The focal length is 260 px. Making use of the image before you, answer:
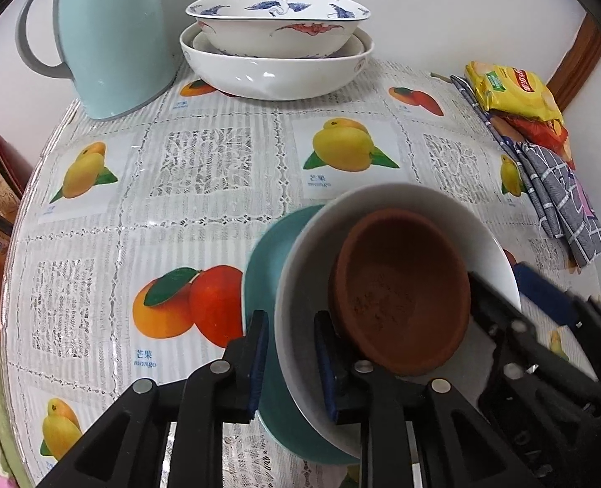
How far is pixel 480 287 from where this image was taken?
0.340 ft

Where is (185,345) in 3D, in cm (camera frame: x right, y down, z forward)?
(-7.0, 6.2, 13.7)

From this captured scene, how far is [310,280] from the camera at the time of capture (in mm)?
104

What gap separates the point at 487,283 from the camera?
10.3 centimetres

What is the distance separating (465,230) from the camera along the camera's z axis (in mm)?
115

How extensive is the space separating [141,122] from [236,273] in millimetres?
194

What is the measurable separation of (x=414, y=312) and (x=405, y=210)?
1.99 inches

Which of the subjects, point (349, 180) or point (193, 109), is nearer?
point (349, 180)

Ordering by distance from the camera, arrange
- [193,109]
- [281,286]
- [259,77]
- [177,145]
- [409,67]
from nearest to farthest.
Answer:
[281,286]
[259,77]
[177,145]
[193,109]
[409,67]

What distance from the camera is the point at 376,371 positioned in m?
0.073

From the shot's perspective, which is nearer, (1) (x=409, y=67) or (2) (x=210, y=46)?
(2) (x=210, y=46)

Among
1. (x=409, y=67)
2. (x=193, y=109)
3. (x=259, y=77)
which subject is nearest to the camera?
(x=259, y=77)

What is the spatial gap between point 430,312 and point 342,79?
0.661ft

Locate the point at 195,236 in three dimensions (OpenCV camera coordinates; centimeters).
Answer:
(-7.2, -0.6, 16.4)

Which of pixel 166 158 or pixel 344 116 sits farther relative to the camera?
pixel 344 116

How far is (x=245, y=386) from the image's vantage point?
68 millimetres

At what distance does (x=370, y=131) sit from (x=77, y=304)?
0.290 metres

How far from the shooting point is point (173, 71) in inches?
9.09

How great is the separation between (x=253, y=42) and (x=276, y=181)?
0.407 feet

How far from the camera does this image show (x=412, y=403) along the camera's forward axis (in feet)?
0.206

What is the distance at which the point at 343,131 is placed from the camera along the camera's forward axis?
21.0cm

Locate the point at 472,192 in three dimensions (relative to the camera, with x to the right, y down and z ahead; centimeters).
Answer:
(17.9, -5.5, 21.8)

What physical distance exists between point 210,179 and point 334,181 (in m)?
0.095
